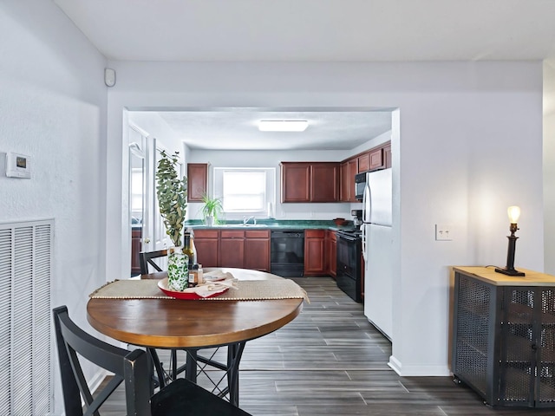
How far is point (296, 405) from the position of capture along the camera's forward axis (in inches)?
79.4

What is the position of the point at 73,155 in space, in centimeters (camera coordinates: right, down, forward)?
(-125, -32, 195)

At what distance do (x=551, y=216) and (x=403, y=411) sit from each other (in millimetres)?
2792

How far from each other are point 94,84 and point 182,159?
128 inches

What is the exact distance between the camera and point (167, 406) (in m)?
1.12

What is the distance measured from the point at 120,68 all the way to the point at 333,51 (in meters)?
1.59

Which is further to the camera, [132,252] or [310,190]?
[310,190]

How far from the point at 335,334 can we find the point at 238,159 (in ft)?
13.3

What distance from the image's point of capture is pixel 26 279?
4.97 feet

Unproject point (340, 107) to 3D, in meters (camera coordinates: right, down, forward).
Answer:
(0.48, -0.77, 2.46)

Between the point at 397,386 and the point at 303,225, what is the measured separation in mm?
3995

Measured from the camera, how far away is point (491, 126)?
2.45m

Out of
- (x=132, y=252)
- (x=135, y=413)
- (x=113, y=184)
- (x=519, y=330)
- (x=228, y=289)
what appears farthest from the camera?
(x=132, y=252)

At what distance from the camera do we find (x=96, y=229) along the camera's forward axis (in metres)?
2.26

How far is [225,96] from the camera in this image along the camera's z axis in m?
2.44

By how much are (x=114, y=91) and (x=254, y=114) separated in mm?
1754

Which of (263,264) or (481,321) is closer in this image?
(481,321)

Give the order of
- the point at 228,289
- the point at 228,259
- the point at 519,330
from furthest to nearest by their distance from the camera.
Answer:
the point at 228,259 → the point at 519,330 → the point at 228,289

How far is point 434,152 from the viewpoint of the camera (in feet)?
8.03

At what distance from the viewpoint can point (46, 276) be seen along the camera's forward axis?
167cm

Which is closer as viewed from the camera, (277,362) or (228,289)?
(228,289)

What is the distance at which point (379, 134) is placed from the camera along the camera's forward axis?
16.1 feet

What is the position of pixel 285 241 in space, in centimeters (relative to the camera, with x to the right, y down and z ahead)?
(15, 60, 570)
